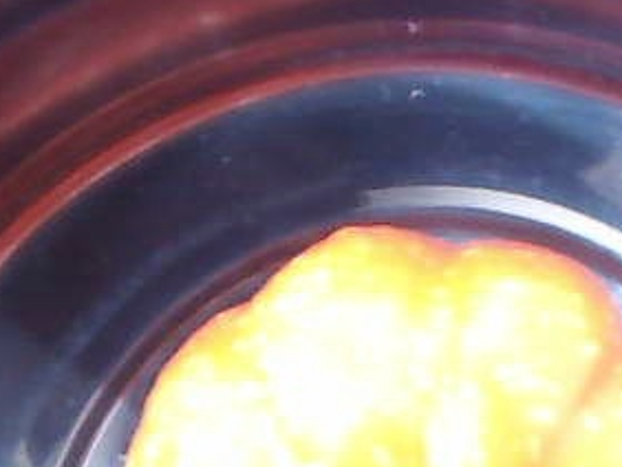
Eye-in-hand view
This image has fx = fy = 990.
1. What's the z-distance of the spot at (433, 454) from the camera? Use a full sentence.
The spot at (433, 454) has a depth from the camera of 10.5 centimetres.
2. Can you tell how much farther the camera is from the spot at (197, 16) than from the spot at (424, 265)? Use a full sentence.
Behind the spot at (424, 265), at a greater camera distance, sits the spot at (197, 16), by 4.2 centimetres.
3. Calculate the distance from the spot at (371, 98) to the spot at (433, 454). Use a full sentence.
The direct distance between the spot at (371, 98) and the spot at (433, 454) works out to 8.9 centimetres.
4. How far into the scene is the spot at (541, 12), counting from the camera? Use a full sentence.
The spot at (541, 12) appears at a camera distance of 16.3 centimetres.
